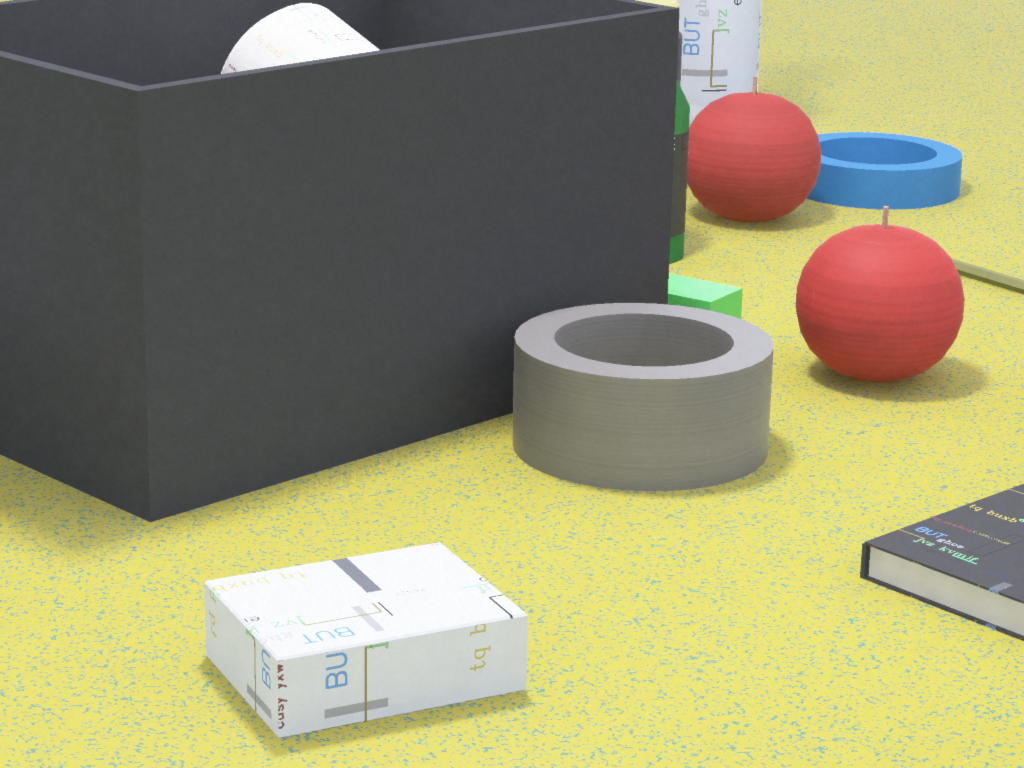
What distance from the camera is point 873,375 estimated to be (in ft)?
3.64

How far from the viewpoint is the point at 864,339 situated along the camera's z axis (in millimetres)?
1093

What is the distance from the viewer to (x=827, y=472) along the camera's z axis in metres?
1.01

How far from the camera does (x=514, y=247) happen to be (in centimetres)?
105.1

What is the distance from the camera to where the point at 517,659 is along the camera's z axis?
0.80 m

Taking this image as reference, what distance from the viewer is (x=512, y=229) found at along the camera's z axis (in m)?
1.05

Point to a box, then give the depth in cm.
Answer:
[364, 638], 77.4 cm

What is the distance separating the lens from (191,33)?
3.749 ft

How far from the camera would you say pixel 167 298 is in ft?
3.02

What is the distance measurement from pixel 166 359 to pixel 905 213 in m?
0.63

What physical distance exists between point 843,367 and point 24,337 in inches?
14.71

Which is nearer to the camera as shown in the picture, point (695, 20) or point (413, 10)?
point (413, 10)

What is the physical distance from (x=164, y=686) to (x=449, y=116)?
12.05 inches

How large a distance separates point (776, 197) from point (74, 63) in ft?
1.47

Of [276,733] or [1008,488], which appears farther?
[1008,488]

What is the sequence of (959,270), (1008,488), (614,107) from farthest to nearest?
(959,270) > (614,107) > (1008,488)

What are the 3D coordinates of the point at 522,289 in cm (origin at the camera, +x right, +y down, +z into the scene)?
(0.5, -4.1, 106.1)

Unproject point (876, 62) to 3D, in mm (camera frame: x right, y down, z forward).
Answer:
(287, -253, 1904)
